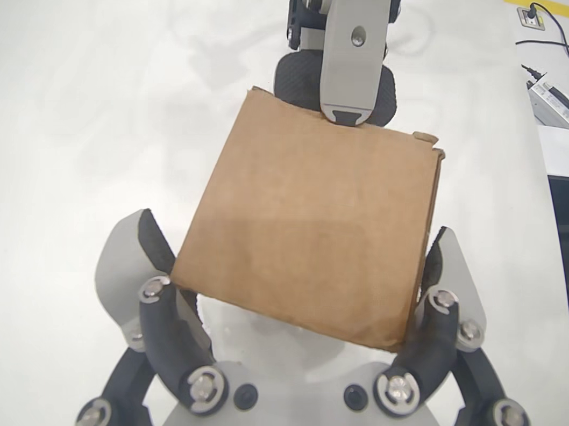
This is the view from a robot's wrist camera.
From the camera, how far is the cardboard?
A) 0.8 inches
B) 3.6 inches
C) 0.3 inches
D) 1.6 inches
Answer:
B
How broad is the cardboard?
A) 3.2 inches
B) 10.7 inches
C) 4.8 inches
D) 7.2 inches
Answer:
A
